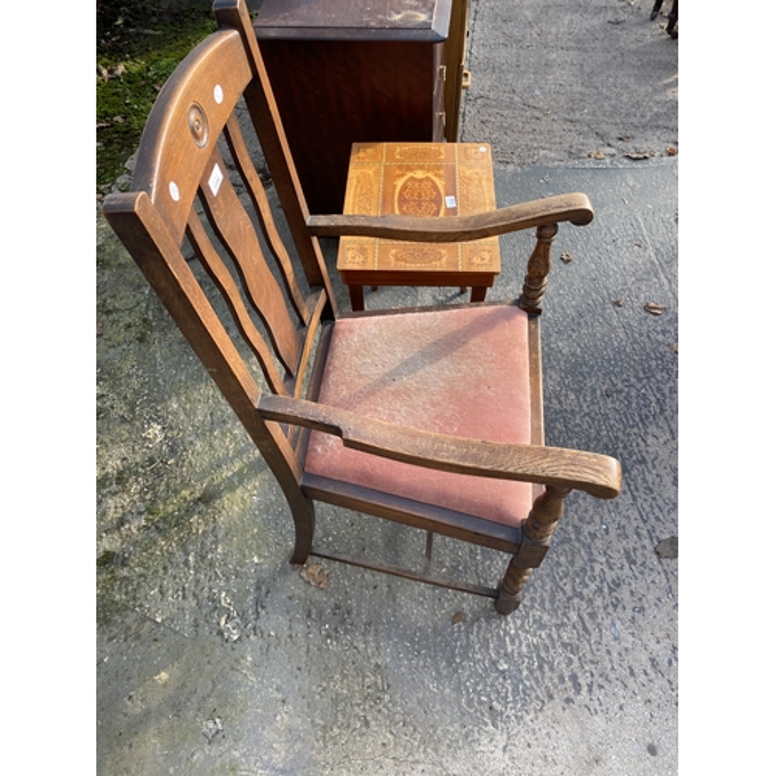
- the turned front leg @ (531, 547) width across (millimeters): 40
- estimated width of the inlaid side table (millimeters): 385
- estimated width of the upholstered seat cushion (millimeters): 373
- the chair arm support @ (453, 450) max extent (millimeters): 519
